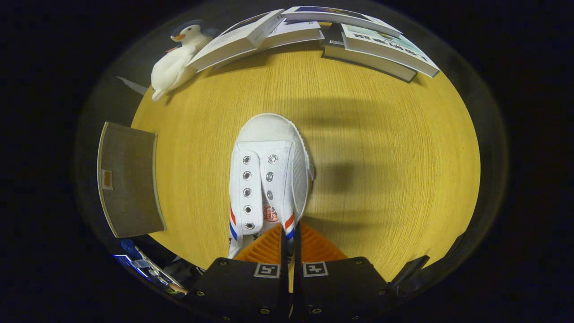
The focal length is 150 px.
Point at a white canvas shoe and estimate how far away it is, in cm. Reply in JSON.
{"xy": [271, 173], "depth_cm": 13.1}
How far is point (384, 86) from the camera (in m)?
0.160
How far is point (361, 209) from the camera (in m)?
0.162
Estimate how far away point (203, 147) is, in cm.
21.1
